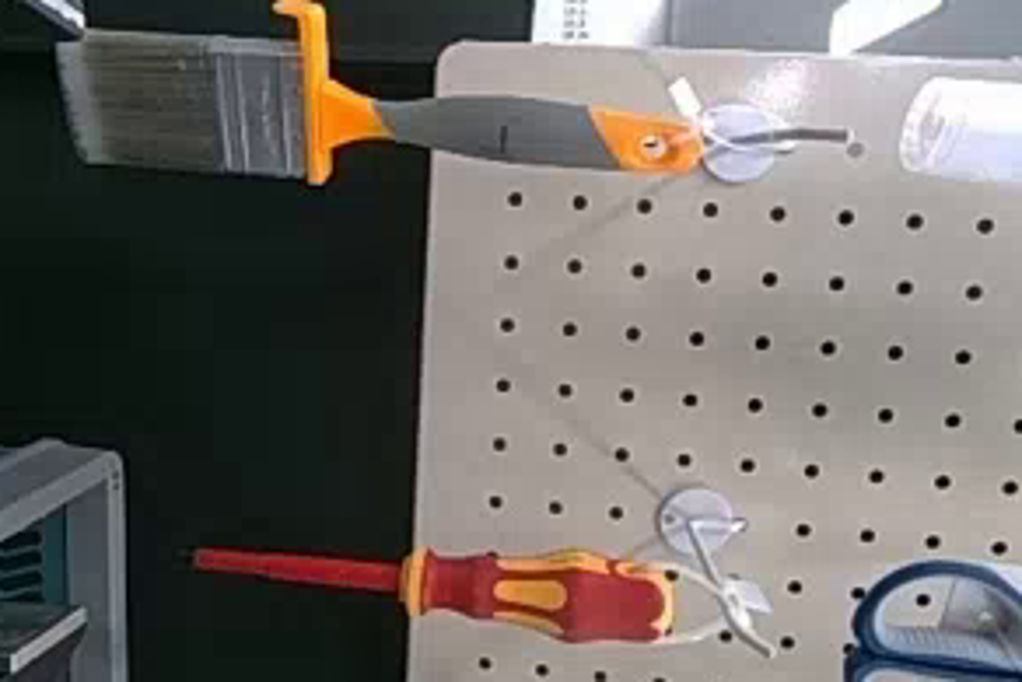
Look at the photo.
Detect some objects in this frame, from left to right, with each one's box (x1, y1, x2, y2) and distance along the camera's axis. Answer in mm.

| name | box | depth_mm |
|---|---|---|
| red yellow screwdriver | [192, 549, 676, 644] | 276 |
| white pegboard hook | [658, 486, 777, 658] | 355 |
| white pegboard hook | [668, 77, 854, 185] | 327 |

